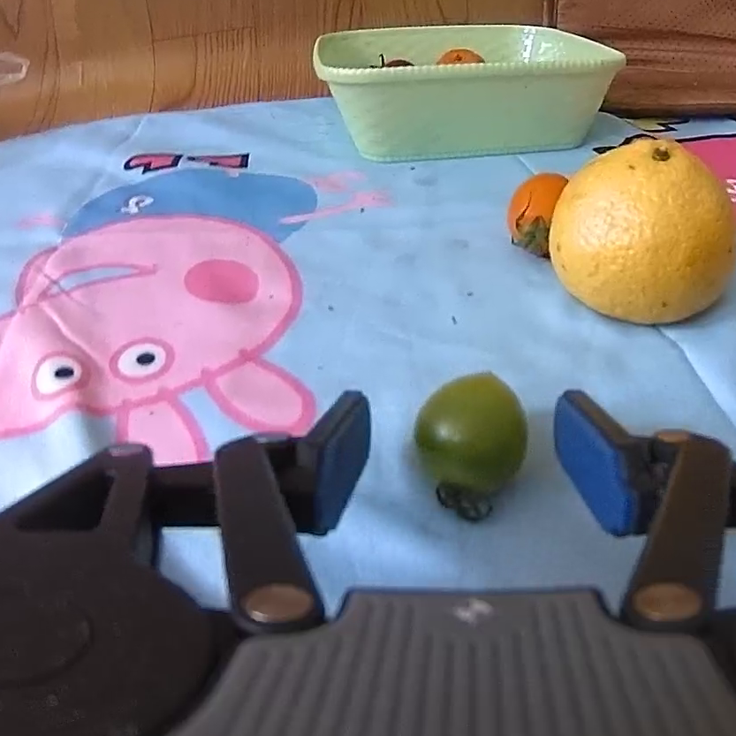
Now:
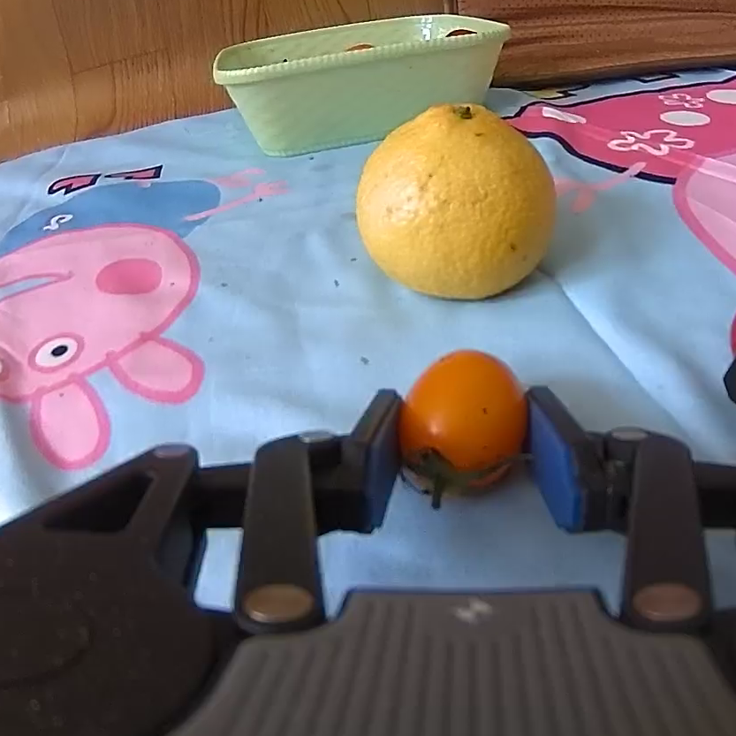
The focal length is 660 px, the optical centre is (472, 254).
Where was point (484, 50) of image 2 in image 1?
[599, 77]
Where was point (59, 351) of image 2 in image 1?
[146, 359]
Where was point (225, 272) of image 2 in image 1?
[330, 290]
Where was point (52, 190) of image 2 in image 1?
[129, 166]
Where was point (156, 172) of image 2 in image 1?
[243, 161]
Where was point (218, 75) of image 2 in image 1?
[322, 70]
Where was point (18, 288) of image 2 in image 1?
[95, 276]
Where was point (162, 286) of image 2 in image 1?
[260, 297]
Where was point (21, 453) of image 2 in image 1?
hidden
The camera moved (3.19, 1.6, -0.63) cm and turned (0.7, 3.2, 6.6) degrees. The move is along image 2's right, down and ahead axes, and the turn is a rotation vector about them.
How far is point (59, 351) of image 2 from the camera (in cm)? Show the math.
Same point in image 1: (146, 359)
Lens distortion: too large to triangulate
Depth ≈ 20.3 cm
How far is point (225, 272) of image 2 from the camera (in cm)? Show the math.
Same point in image 1: (330, 290)
Lens distortion: too large to triangulate
Depth ≈ 24.5 cm
